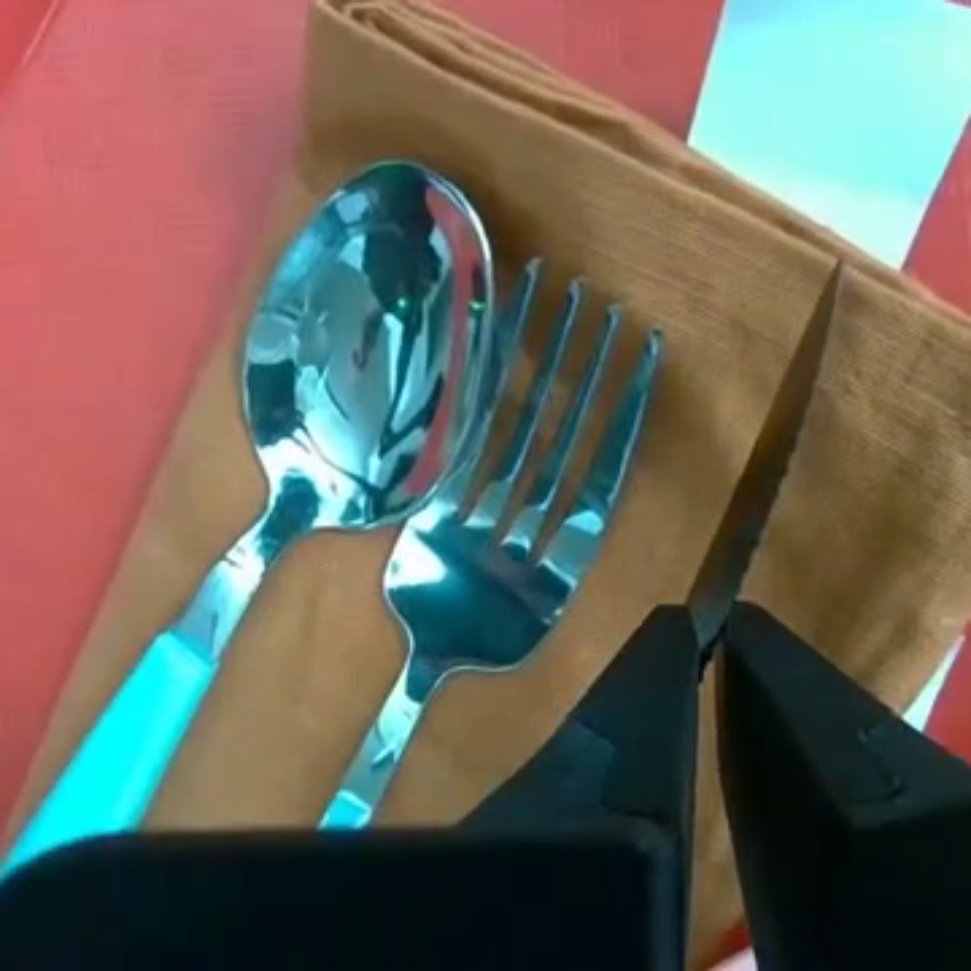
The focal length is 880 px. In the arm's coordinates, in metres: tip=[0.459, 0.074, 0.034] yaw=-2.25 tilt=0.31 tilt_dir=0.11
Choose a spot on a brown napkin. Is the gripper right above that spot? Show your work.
Brown napkin: at (667, 500)
Going straight down, the gripper lands at: (722, 578)
Error right in the picture ≈ -0.006 m
Error up in the picture ≈ 0.014 m
Picture right, in the arm's axes = (cos(yaw), sin(yaw)) = (cos(-2.25), sin(-2.25)) = (-0.628, -0.778)
Picture up, in the arm's axes = (-sin(yaw), cos(yaw)) = (0.778, -0.628)
Move = error right · picture right + error up · picture up = -0.006 · (-0.628, -0.778) + 0.014 · (0.778, -0.628) = (0.015, -0.004) m
Target = tip + move = (0.459, 0.074) + (0.015, -0.004) = (0.474, 0.070) m
Length of the move = √(0.015² + (-0.004)²) = 0.016 m
Lined up (within 0.02 m)? 0.016 < 0.02, so yes
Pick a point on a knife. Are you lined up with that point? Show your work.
Knife: at (770, 459)
Going straight down, the gripper lands at: (722, 578)
Error right in the picture ≈ 0.008 m
Error up in the picture ≈ 0.020 m
Picture right, in the arm's axes = (cos(yaw), sin(yaw)) = (cos(-2.25), sin(-2.25)) = (-0.628, -0.778)
Picture up, in the arm's axes = (-sin(yaw), cos(yaw)) = (0.778, -0.628)
Move = error right · picture right + error up · picture up = 0.008 · (-0.628, -0.778) + 0.020 · (0.778, -0.628) = (0.011, -0.019) m
Target = tip + move = (0.459, 0.074) + (0.011, -0.019) = (0.470, 0.055) m
Length of the move = √(0.011² + (-0.019)²) = 0.022 m
Lined up (within 0.02 m)? 0.022 ≥ 0.02, so no
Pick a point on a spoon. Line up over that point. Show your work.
Spoon: at (341, 298)
Going straight down, the gripper lands at: (722, 578)
Error right in the picture ≈ -0.055 m
Error up in the picture ≈ 0.042 m
Picture right, in the arm's axes = (cos(yaw), sin(yaw)) = (cos(-2.25), sin(-2.25)) = (-0.628, -0.778)
Picture up, in the arm's axes = (-sin(yaw), cos(yaw)) = (0.778, -0.628)
Move = error right · picture right + error up · picture up = -0.055 · (-0.628, -0.778) + 0.042 · (0.778, -0.628) = (0.067, 0.016) m
Target = tip + move = (0.459, 0.074) + (0.067, 0.016) = (0.526, 0.090) m
Length of the move = √(0.067² + 0.016²) = 0.069 m
Lined up to begin with (within 0.02 m)? 0.069 ≥ 0.02, so no
